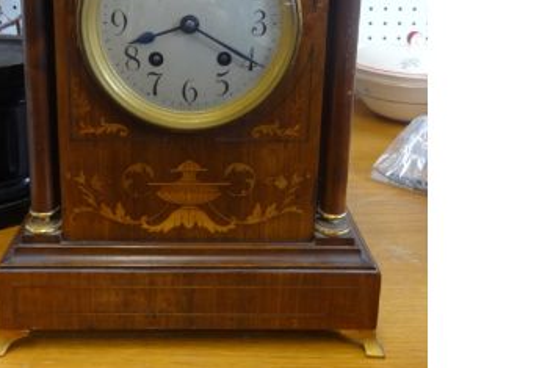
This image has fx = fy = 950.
1. If I'm looking through this camera, how far away is the plastic bag at (406, 158), in centimeters? Roughly is fine.
83
2. Estimate how far from the lens the mahogany clock case at (204, 179) is. Answer in centimeters. Roughly is fine.
62
3. Please identify which of the white bowl at (393, 80) and the brass bracket foot at (364, 342) is nearest the camera.
brass bracket foot
4. How far is pixel (66, 104) from me, looking through this camera, in centimeters? Roughly is fine.
61
5. I'd like the distance from the camera to pixel (415, 180). Answer in centimeters. Roughly is fine.
81
6. How far off is pixel (132, 265) from whoever took this picture, in centimeters? Roughly is fine.
62
7. How much distance lies between pixel (66, 104) and the mahogany clock case at (204, 179), point to point, in centimeters? Roughly is fine.
10
